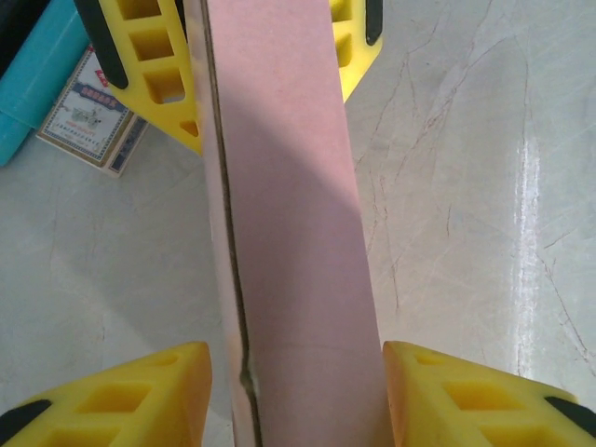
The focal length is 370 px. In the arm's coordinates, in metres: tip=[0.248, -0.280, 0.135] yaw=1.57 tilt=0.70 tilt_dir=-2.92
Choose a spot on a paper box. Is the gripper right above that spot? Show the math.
Paper box: pixel (288, 233)
Spot straight below the gripper: (295, 363)
Offset right in the picture ≈ 0.003 m
Offset up in the picture ≈ 0.029 m
Picture right, in the arm's axes = (cos(yaw), sin(yaw)) = (cos(1.57), sin(1.57)) = (0.001, 1.000)
Picture up, in the arm's axes = (-sin(yaw), cos(yaw)) = (-1.000, 0.001)
Move = offset right × picture right + offset up × picture up = 0.003 × (0.001, 1.000) + 0.029 × (-1.000, 0.001) = (-0.029, 0.003) m
Goal = tip + move = (0.248, -0.280) + (-0.029, 0.003) = (0.219, -0.277) m
Distance to move = √((-0.029)² + 0.003²) = 0.029 m
Lined up (within 0.02 m)? 0.029 ≥ 0.02, so no
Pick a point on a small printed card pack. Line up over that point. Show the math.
Small printed card pack: pixel (88, 111)
Spot straight below the gripper: (295, 363)
Offset right in the picture ≈ -0.153 m
Offset up in the picture ≈ 0.139 m
Picture right, in the arm's axes = (cos(yaw), sin(yaw)) = (cos(1.57), sin(1.57)) = (0.001, 1.000)
Picture up, in the arm's axes = (-sin(yaw), cos(yaw)) = (-1.000, 0.001)
Move = offset right × picture right + offset up × picture up = -0.153 × (0.001, 1.000) + 0.139 × (-1.000, 0.001) = (-0.139, -0.153) m
Goal = tip + move = (0.248, -0.280) + (-0.139, -0.153) = (0.109, -0.433) m
Distance to move = √((-0.139)² + (-0.153)²) = 0.207 m
Lined up before moving (within 0.02 m)? 0.207 ≥ 0.02, so no
